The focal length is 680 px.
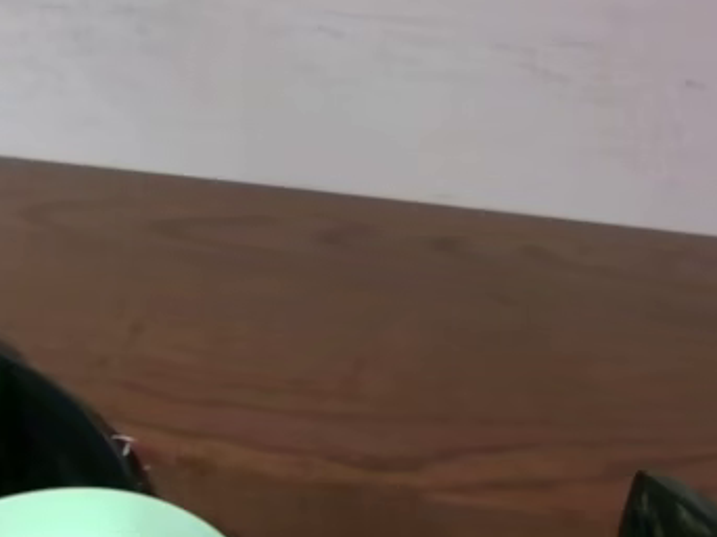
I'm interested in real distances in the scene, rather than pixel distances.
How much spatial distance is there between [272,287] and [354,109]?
0.189m

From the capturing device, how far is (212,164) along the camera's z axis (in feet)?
1.959

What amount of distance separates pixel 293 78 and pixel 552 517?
15.26 inches

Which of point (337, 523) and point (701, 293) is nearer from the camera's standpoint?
point (337, 523)

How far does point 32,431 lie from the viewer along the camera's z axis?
31.7cm

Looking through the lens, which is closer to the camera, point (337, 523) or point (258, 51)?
point (337, 523)

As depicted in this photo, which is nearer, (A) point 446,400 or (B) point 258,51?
(A) point 446,400

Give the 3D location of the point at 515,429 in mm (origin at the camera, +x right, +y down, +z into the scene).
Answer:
(84, 88, 379)

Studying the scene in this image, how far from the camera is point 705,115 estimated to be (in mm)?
592

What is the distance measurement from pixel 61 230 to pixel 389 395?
11.34 inches

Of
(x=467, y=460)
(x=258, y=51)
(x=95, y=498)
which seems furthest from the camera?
(x=258, y=51)

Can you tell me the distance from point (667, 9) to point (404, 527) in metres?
0.449

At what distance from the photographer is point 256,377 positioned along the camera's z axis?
38.5 centimetres

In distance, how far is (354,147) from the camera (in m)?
0.594

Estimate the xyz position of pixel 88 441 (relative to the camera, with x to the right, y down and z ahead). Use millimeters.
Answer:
(-132, 85, 318)

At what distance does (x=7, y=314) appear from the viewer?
0.401m

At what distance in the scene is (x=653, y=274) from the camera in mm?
568

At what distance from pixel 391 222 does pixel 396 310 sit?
140 millimetres

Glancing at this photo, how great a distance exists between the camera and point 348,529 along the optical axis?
30.3 centimetres

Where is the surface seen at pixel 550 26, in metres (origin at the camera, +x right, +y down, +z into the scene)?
(0.148, -0.189, 0.552)

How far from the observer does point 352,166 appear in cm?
60.4

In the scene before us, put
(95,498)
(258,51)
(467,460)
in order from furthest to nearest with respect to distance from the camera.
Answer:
(258,51) > (467,460) > (95,498)

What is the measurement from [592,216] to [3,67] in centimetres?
53.1
